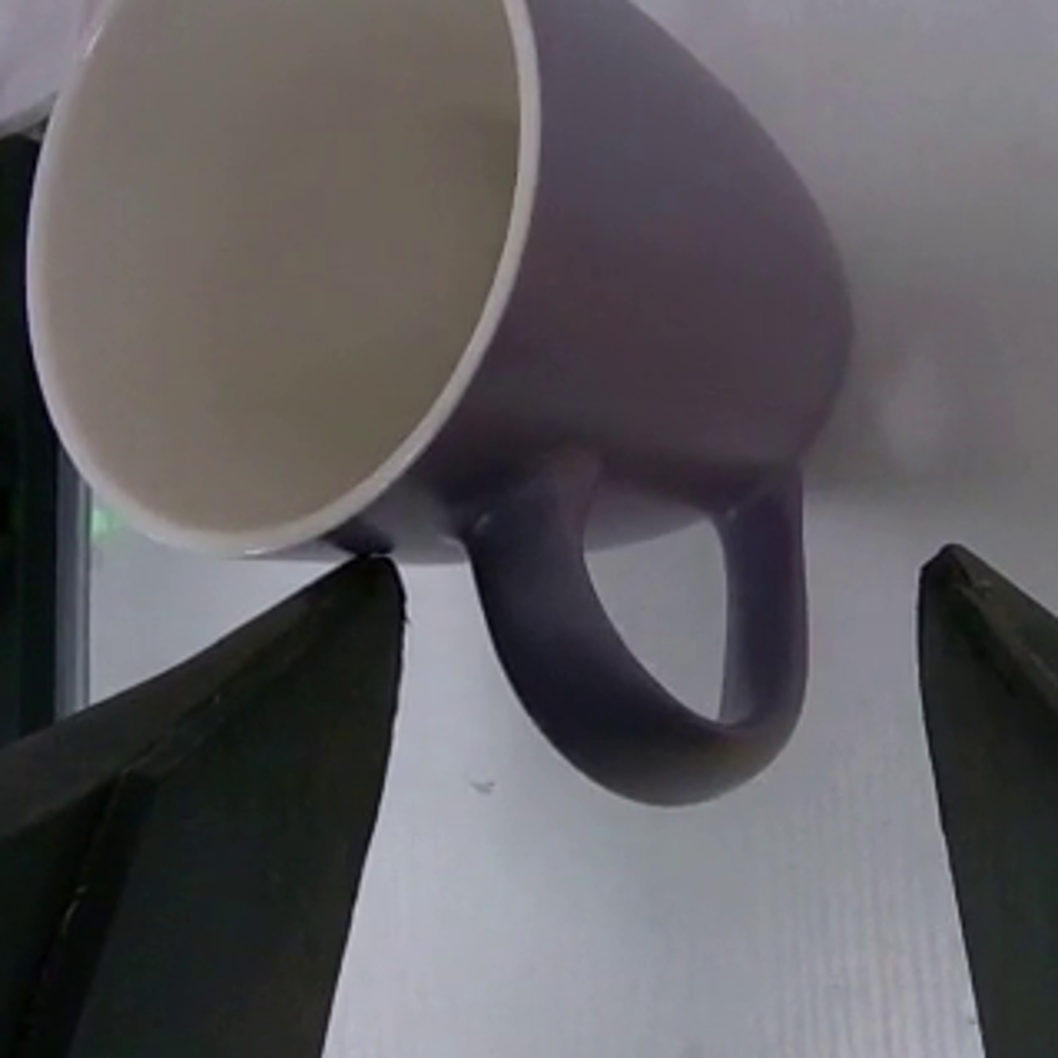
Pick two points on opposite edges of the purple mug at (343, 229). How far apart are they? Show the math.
Real size ≈ 11.5 cm
Edges: (71, 80), (798, 479)
Size in the image = √((798 − 71)² + (479 − 80)²) = 829 px
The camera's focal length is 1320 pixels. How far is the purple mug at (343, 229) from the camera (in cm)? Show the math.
Distance = focal length × real size / size in the image = 1320 × 11.5 / 829 = 18.3 cm
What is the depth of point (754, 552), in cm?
19.6
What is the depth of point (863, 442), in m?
0.21
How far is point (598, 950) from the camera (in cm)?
22.7
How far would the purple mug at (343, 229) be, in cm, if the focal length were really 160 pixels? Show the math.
Distance = focal length × real size / size in the image = 160 × 11.5 / 829 = 2.2 cm
